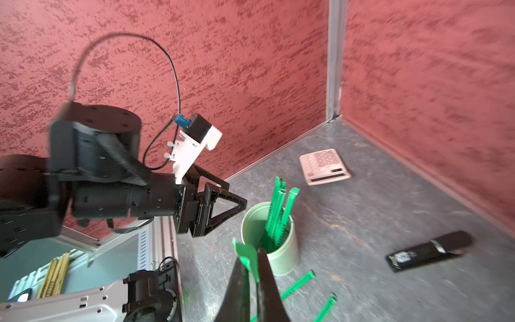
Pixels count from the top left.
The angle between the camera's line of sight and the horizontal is 47 degrees.
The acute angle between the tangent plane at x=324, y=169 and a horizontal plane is 10 degrees.
